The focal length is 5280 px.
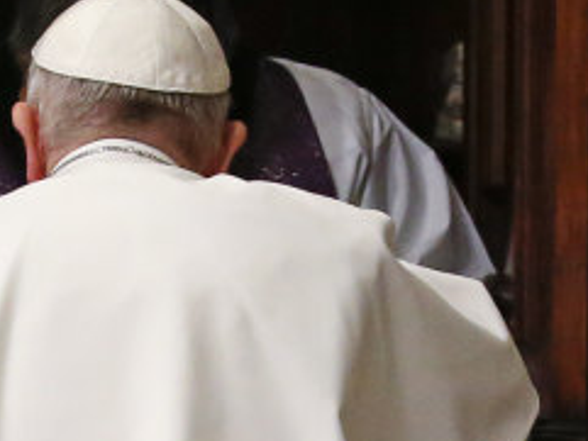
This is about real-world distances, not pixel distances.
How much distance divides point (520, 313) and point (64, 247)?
2.75 metres

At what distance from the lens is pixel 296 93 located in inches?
380

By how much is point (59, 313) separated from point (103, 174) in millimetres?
240

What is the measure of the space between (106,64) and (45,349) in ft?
1.69

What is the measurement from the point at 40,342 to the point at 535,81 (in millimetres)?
2745

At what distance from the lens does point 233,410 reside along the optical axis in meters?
6.11

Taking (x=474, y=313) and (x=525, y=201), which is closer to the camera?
(x=474, y=313)

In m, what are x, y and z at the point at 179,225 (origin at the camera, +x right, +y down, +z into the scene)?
(-0.13, 0.01, 6.14)

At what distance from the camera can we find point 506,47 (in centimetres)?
894

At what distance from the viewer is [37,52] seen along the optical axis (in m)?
6.68

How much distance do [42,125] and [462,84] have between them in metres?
3.33

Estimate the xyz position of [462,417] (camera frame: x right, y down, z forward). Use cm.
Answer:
(21, 24, 647)

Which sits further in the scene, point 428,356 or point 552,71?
point 552,71

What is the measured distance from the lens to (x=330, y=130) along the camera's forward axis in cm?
958

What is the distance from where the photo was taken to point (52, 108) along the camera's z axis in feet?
21.4

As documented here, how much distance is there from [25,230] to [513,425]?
77 cm

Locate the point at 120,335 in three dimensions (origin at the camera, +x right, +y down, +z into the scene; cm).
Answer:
(-20, 13, 608)

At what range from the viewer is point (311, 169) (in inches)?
374

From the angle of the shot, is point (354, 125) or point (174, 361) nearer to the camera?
point (174, 361)

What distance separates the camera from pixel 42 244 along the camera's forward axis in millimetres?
6116

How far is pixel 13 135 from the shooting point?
970cm
